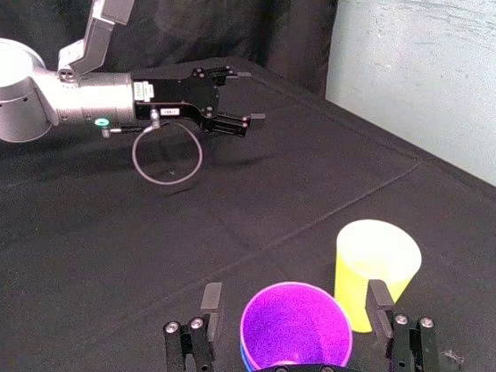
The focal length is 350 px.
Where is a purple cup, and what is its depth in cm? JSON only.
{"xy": [293, 324], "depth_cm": 24.1}
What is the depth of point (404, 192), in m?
0.462
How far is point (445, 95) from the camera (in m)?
0.768
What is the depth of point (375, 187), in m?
0.469
